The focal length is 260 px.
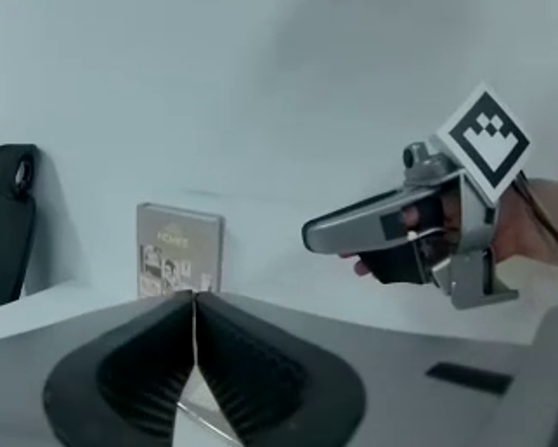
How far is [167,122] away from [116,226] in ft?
0.919

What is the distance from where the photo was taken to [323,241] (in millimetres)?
221

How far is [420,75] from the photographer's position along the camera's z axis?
32.8cm

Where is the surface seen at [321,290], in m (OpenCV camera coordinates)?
(0.068, 0.106, 0.439)

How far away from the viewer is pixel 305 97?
36.9 centimetres

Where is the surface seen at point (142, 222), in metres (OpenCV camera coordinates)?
(-0.251, 0.007, 0.451)

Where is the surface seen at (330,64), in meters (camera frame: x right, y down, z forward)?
(0.087, -0.224, 0.349)

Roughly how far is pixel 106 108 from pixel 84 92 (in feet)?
0.371

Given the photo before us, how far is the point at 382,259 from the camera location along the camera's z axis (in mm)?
267

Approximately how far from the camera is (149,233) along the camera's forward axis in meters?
0.452

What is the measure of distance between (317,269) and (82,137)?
614 millimetres

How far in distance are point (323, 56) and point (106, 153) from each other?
1.628 ft

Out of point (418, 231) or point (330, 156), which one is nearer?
point (418, 231)

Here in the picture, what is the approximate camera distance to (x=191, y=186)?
1.480 ft

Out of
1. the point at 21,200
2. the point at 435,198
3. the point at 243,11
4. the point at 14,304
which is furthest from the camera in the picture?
the point at 21,200

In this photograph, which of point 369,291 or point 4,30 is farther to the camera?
point 4,30

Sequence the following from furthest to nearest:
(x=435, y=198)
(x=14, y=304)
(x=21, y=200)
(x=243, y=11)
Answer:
(x=21, y=200) > (x=14, y=304) > (x=243, y=11) > (x=435, y=198)

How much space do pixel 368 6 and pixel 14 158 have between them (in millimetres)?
910

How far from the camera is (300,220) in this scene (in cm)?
42.0

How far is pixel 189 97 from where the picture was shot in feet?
1.345

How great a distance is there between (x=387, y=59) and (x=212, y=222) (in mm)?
359

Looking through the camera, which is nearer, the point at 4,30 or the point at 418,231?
the point at 418,231

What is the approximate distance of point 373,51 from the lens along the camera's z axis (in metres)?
0.331
